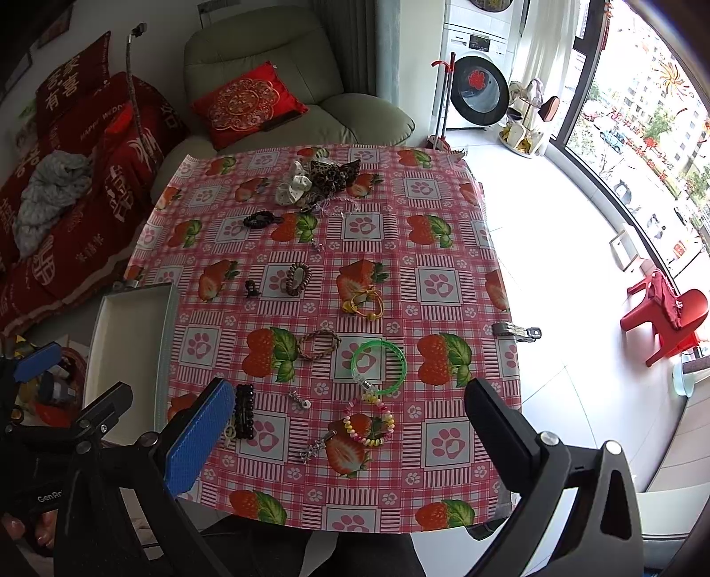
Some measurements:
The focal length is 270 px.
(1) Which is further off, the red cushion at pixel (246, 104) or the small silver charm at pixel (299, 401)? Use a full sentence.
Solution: Between the red cushion at pixel (246, 104) and the small silver charm at pixel (299, 401), the more distant from the lens is the red cushion.
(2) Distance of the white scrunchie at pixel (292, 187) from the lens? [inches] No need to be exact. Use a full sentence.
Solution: From the viewpoint of this photo, the white scrunchie at pixel (292, 187) is 20 inches away.
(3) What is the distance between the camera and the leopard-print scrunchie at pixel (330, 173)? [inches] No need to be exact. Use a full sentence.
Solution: Looking through the camera, the leopard-print scrunchie at pixel (330, 173) is about 20 inches away.
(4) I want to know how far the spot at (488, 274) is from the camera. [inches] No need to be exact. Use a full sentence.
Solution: The distance from the camera to the spot at (488, 274) is 17 inches.
